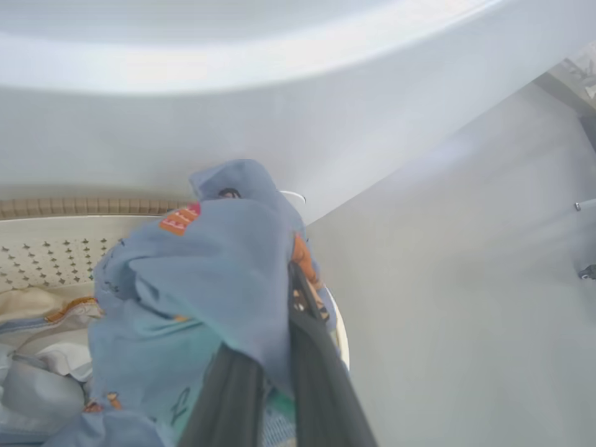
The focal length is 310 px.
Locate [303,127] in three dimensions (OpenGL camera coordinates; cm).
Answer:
(0.3, 5.6, -17.7)

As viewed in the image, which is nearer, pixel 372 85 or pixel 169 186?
pixel 372 85

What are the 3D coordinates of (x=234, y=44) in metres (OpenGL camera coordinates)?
(-0.028, 0.078, -0.130)

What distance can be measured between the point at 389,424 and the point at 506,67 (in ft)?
1.475

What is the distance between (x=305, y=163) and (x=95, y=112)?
0.428 feet

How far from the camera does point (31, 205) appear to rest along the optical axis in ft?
0.559

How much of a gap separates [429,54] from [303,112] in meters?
0.067

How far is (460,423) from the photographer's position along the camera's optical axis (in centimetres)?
50.9

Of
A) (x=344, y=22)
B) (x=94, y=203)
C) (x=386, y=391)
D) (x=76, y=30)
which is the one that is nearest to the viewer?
(x=76, y=30)

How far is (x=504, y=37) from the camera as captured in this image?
0.146 m

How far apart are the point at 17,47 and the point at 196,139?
8.2 cm

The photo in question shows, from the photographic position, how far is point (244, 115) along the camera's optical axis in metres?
0.160

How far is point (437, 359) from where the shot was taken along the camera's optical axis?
21.45 inches

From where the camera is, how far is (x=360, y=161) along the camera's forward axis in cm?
24.3

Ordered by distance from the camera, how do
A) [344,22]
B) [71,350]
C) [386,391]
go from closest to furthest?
[344,22], [71,350], [386,391]

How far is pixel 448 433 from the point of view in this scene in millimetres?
486

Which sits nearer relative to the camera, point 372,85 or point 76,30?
point 76,30

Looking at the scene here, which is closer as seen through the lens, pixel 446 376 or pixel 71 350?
pixel 71 350

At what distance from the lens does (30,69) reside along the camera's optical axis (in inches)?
4.37

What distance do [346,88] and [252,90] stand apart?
4.8 cm

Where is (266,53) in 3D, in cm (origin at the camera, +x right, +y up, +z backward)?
(-1.5, 7.8, -13.8)

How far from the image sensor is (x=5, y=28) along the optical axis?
96 millimetres

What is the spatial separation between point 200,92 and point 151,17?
3.8 cm
